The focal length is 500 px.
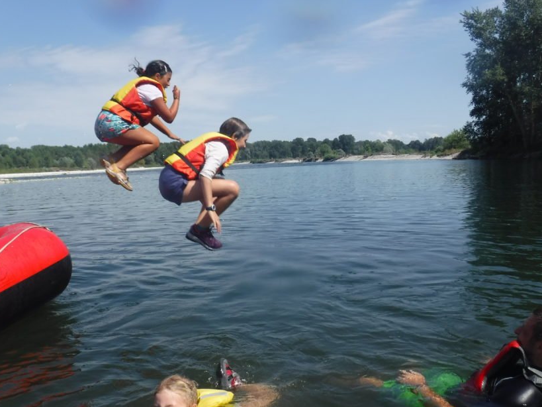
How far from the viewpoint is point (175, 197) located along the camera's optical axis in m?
6.42

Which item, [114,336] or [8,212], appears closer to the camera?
[114,336]

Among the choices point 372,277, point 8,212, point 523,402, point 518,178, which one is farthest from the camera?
point 518,178

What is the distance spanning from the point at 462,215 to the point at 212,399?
616 inches

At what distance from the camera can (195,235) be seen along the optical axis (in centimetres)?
674

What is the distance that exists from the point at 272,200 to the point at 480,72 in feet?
156

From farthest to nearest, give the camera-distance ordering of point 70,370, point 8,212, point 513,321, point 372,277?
point 8,212
point 372,277
point 513,321
point 70,370

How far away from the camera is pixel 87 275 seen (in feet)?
36.3

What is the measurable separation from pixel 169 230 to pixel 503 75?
54.2m

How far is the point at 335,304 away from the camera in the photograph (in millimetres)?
8424

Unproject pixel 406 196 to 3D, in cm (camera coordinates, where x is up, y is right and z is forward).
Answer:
(35, 718, 2666)

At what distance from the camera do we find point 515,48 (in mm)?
59601

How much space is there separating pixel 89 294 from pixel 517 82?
64478mm

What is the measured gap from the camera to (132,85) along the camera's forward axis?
21.8 feet

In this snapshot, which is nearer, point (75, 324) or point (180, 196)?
point (180, 196)

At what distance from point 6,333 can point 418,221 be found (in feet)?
44.7

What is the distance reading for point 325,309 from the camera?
820 centimetres

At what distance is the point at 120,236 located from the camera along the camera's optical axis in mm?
16504

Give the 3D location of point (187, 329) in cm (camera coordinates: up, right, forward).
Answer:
(-193, -129, 758)

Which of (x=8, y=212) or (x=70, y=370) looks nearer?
(x=70, y=370)

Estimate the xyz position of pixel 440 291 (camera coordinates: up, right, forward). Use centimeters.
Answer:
(-158, 304, 898)

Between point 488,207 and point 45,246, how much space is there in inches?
659

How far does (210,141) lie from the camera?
632cm
